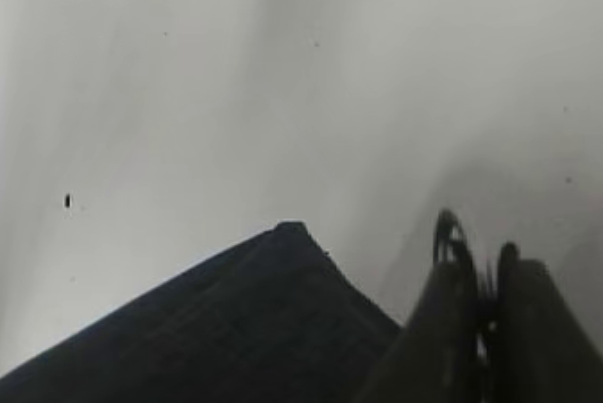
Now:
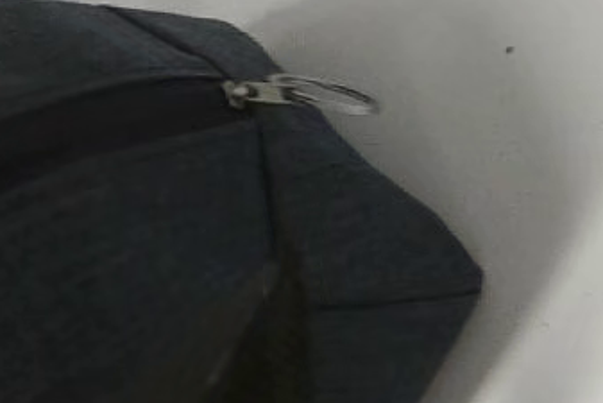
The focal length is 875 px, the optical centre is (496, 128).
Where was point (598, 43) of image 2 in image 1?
out of view
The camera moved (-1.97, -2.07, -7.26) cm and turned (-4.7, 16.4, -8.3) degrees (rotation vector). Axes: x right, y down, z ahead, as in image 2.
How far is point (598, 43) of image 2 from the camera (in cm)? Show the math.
Match in image 1: out of view, so can't triangulate
Depth ≈ 26.2 cm
